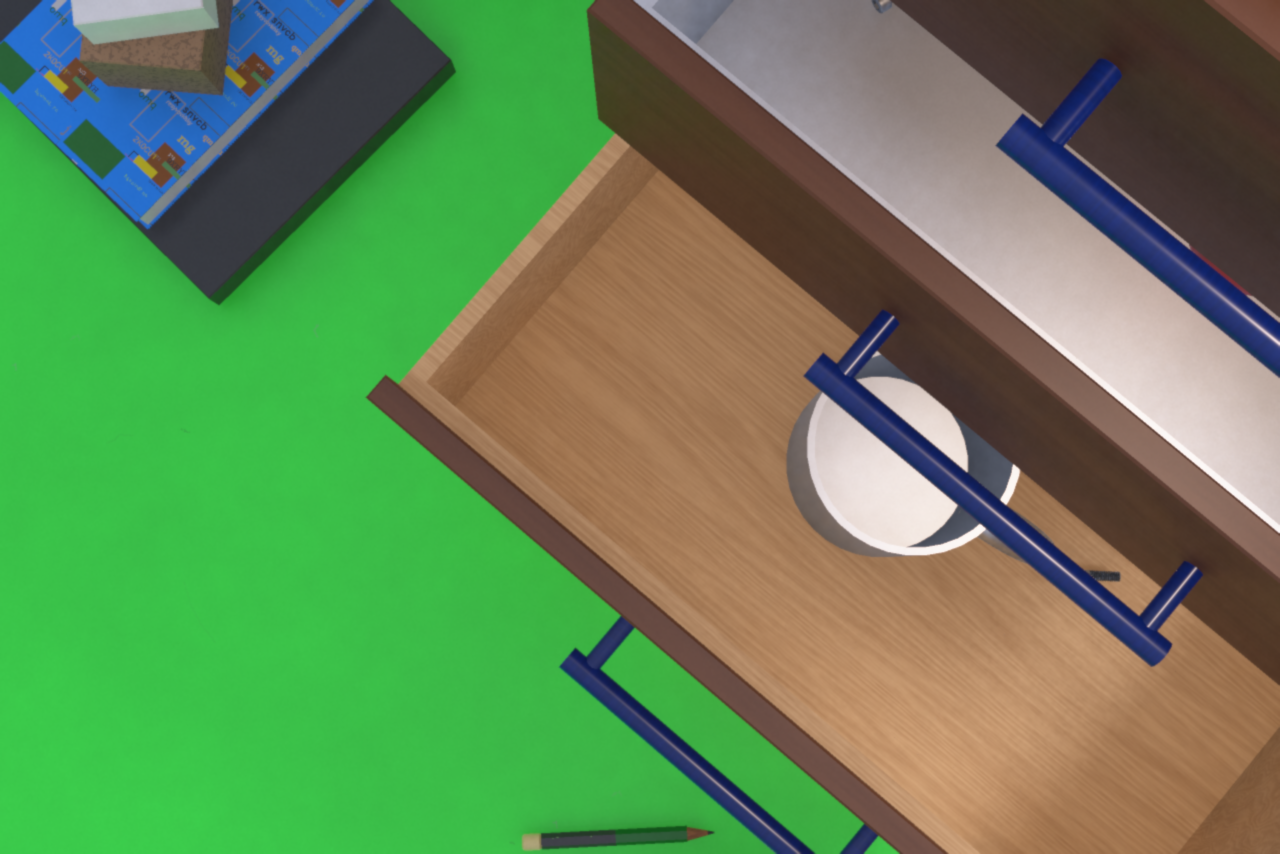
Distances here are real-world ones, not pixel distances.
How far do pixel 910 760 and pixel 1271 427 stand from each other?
0.755 feet

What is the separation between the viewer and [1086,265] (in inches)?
25.03

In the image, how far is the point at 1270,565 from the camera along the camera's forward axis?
500 mm

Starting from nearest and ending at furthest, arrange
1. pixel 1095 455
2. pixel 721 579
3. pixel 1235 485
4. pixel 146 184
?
pixel 1095 455 < pixel 1235 485 < pixel 721 579 < pixel 146 184

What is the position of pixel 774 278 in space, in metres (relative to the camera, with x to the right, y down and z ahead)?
(0.063, -0.070, 0.775)

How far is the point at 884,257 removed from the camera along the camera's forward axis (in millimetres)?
511

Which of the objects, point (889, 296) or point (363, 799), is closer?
point (889, 296)

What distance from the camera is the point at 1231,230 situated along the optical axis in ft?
1.535

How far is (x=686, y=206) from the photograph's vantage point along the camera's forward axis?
2.554 feet

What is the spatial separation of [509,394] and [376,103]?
231mm

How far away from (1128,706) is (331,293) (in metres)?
0.478

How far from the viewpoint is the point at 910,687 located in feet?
2.489

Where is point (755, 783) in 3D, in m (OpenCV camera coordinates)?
(0.063, 0.195, 0.902)

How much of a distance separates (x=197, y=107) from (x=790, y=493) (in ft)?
1.280

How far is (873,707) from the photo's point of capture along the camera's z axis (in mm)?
758

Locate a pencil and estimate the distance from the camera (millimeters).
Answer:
(611, 837), 891 millimeters

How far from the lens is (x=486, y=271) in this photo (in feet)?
3.041

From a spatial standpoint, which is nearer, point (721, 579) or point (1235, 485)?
point (1235, 485)
